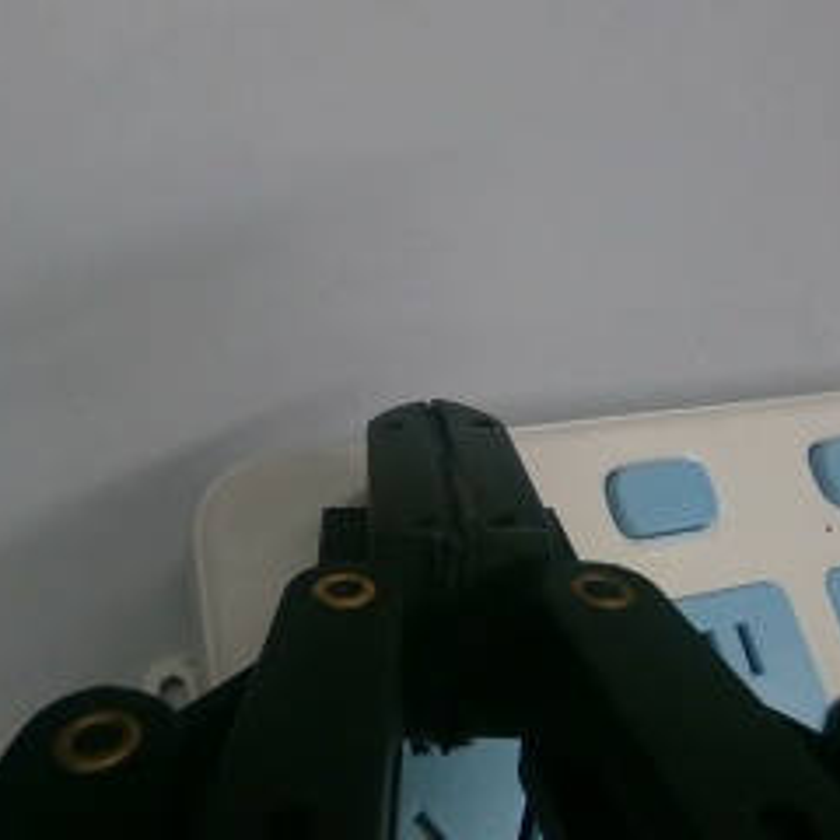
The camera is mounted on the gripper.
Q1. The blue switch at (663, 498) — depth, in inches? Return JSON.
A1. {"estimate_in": 5}

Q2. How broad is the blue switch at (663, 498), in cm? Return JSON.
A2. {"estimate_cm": 1}

